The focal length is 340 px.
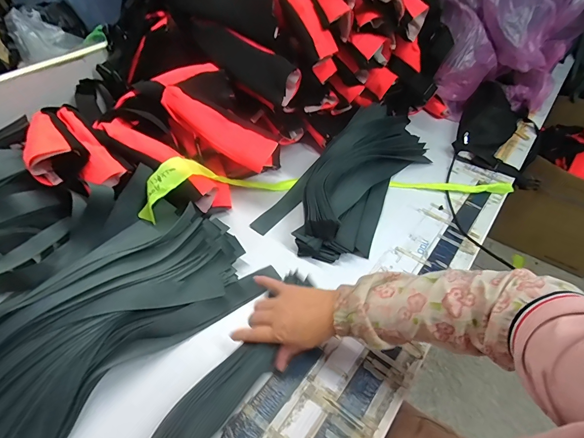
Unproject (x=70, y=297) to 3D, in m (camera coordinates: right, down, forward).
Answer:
(-0.305, 0.109, 0.499)

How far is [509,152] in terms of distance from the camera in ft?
2.620

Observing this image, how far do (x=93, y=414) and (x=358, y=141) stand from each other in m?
0.669

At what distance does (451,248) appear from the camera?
63.5 centimetres

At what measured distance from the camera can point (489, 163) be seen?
2.500ft

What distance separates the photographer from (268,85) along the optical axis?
0.669m

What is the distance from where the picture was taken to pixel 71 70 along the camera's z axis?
0.753m

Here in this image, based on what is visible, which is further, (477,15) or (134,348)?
(477,15)

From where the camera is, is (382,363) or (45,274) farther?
(45,274)

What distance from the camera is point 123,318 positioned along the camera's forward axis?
503 mm

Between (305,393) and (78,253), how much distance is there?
1.397ft

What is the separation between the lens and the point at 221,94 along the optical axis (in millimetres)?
721

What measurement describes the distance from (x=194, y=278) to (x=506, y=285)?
44.2 cm

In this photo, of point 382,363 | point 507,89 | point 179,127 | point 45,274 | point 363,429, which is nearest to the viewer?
point 363,429

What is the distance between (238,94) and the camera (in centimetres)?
71.9

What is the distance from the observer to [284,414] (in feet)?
1.531

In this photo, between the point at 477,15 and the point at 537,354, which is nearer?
the point at 537,354

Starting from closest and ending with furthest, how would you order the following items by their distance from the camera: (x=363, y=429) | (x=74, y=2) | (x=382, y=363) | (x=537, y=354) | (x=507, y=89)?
(x=537, y=354) < (x=363, y=429) < (x=382, y=363) < (x=507, y=89) < (x=74, y=2)

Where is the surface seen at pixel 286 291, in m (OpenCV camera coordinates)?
(-0.007, 0.104, 0.487)

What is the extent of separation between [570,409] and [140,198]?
25.38 inches

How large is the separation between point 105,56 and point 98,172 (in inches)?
12.67

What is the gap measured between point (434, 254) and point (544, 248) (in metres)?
1.081

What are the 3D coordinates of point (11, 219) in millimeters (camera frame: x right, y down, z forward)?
(-467, 1, 612)
